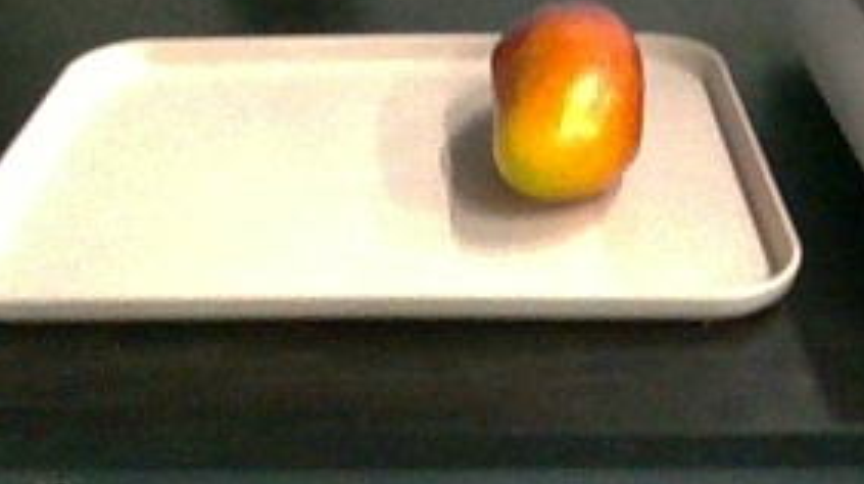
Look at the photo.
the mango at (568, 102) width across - 5.7 centimetres.
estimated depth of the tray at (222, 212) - 47.7 centimetres.
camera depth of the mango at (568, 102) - 45.0 centimetres.
